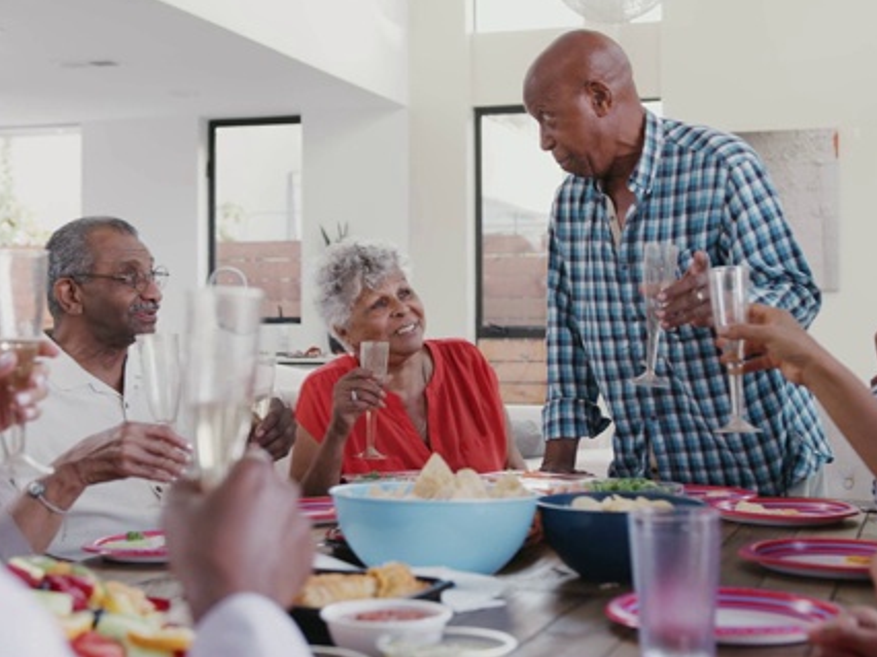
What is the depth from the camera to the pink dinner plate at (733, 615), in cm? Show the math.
Edge pixels: (604, 612), (837, 612)
Physical span parallel to the image plane ≈ 27.4 cm
Apparent span = 837 - 604 = 233 px
Focal length ≈ 1250 px
Distance = focal length * physical span / apparent span = 1250 * 27.4 / 233 = 147.0 cm
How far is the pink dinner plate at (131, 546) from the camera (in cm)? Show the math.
Edge pixels: (86, 548), (166, 548)
Physical span parallel to the image plane ≈ 12.6 cm
Apparent span = 166 - 86 = 80 px
Distance = focal length * physical span / apparent span = 1250 * 12.6 / 80 = 196.9 cm
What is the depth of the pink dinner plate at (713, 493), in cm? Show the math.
Edge pixels: (681, 489), (755, 494)
Physical span parallel to the image plane ≈ 15.0 cm
Apparent span = sqrt((755 - 681)^2 + (494 - 489)^2) = 74 px
Distance = focal length * physical span / apparent span = 1250 * 15.0 / 74 = 253.4 cm
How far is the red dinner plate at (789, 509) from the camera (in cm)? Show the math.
Edge pixels: (718, 510), (860, 513)
Physical span parallel to the image plane ≈ 26.0 cm
Apparent span = sqrt((860 - 718)^2 + (513 - 510)^2) = 142 px
Distance = focal length * physical span / apparent span = 1250 * 26.0 / 142 = 228.9 cm
